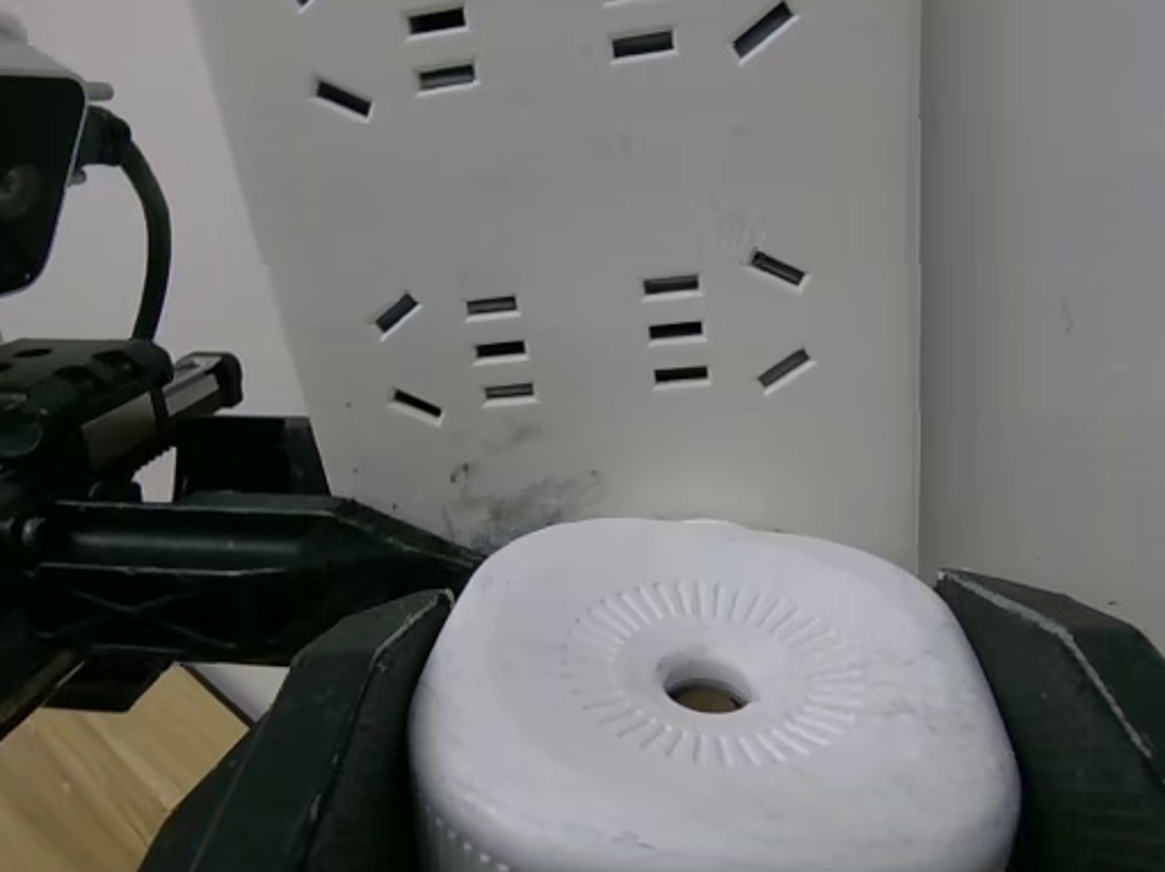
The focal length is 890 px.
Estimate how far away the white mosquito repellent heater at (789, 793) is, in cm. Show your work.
Actual span ≈ 5.1 cm
Opposite edges: (416, 793), (1019, 793)
Span in pixels = 1019 - 416 = 603 px
Depth = focal length · actual span / span in pixels = 890 · 5.1 / 603 = 7.5 cm
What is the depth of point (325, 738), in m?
0.068
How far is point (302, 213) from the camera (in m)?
0.103
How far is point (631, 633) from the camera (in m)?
0.092
